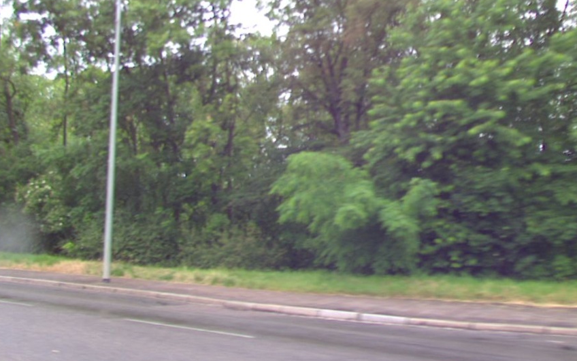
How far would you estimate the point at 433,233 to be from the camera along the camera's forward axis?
57.1 ft

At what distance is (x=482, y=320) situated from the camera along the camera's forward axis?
11358mm

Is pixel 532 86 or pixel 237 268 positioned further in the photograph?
pixel 237 268

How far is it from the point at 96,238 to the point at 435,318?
646 inches

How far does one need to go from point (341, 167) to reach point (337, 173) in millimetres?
200

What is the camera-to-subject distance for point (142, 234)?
79.9 feet

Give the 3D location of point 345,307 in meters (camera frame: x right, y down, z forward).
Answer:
(1.11, 2.38, 13.00)

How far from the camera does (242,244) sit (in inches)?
848

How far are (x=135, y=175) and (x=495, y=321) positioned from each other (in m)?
17.0

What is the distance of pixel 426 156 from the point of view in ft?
56.1

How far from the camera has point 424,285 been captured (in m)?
15.0

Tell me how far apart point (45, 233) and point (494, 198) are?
19.6 meters

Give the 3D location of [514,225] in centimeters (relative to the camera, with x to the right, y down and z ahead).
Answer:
(535, 103, 1572)

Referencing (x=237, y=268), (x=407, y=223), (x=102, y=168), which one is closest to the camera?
(x=407, y=223)

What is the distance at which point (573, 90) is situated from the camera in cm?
1555

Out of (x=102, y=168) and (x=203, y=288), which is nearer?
(x=203, y=288)

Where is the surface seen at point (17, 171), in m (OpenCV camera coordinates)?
(-11.35, -0.34, 29.35)

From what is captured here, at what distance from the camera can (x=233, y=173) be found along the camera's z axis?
24.3m

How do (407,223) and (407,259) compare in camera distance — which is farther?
(407,259)

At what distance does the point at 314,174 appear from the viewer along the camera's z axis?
15.3 meters

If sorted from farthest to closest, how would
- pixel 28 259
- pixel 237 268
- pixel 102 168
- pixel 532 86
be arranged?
pixel 28 259
pixel 102 168
pixel 237 268
pixel 532 86

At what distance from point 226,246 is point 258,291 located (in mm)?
8350

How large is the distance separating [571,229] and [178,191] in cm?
1300
